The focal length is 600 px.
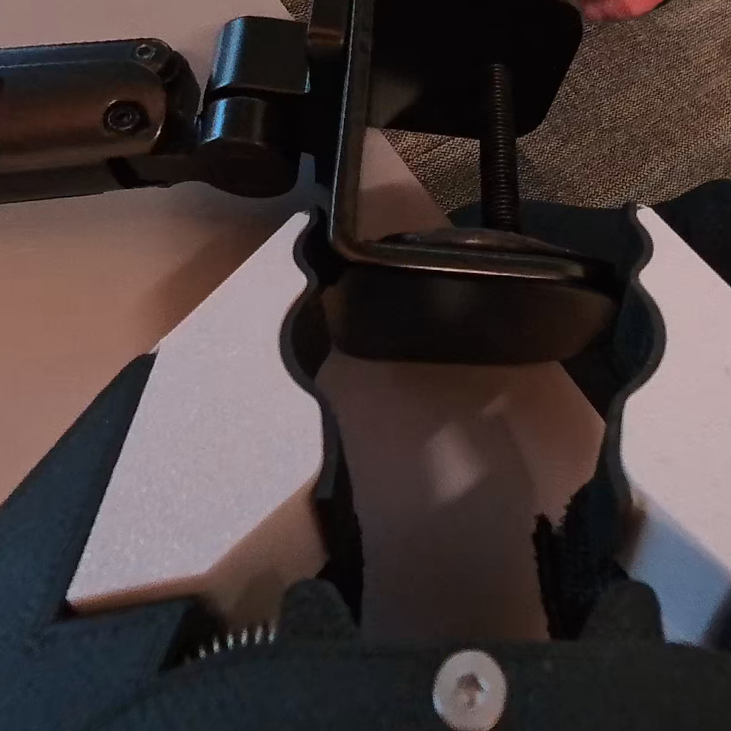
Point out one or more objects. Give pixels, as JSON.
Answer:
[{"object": "black clamp", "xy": [440, 146]}]

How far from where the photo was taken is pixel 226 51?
14.5cm

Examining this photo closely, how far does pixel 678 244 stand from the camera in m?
0.103

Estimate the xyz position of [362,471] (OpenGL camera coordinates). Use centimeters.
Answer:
(0.2, -2.5, -16.1)

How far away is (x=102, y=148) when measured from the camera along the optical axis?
0.473 feet

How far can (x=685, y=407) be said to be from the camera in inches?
2.97

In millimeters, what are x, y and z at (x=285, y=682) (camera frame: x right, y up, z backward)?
(-6, -25, -56)

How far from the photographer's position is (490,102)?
14.8cm

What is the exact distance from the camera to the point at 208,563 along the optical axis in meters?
0.070

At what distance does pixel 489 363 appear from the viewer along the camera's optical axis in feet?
0.510

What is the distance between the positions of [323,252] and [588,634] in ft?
0.293

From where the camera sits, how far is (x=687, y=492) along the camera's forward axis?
6.7cm
